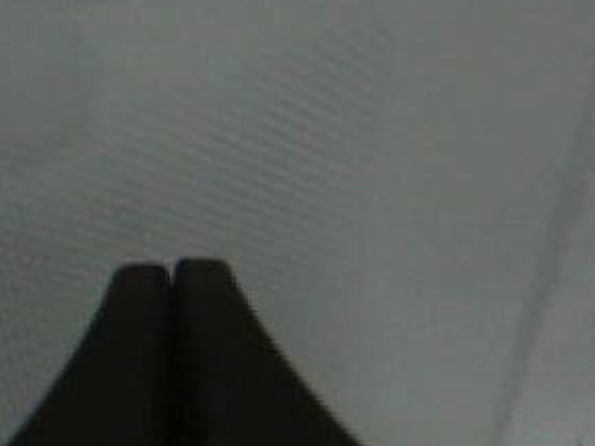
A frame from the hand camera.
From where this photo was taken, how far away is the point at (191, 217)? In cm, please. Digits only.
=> 15.5
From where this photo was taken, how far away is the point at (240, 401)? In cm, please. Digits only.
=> 8.9
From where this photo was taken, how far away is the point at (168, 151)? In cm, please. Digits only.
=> 14.5
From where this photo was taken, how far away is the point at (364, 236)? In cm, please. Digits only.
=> 18.2
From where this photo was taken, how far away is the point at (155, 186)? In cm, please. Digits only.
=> 14.8
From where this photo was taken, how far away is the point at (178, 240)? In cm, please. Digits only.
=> 15.6
